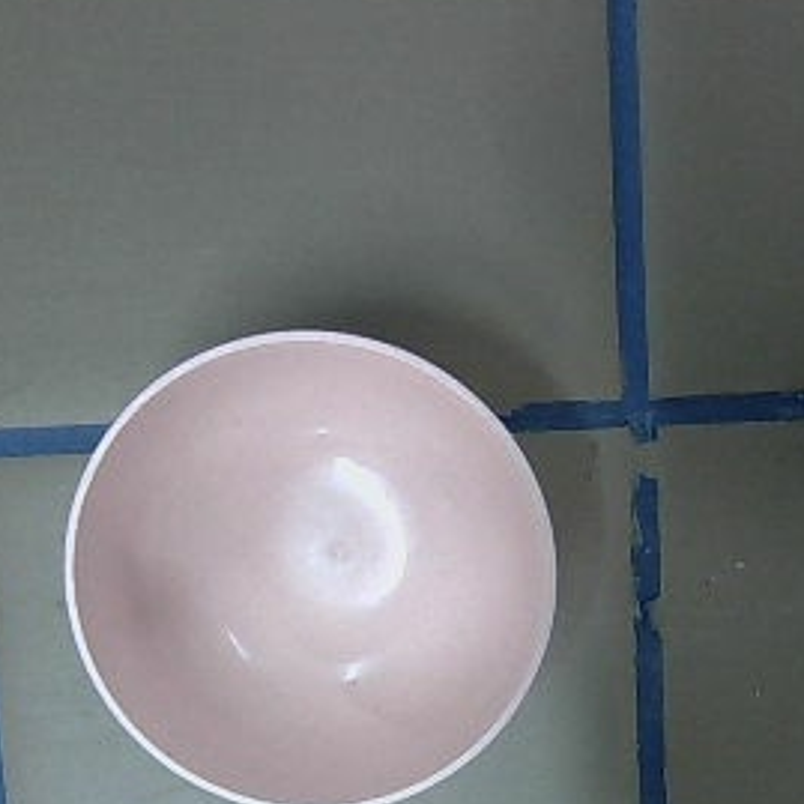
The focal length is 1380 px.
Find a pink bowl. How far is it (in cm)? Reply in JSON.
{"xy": [315, 563], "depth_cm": 48.1}
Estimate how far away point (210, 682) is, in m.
0.468
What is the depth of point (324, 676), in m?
0.484
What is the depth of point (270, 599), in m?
0.481
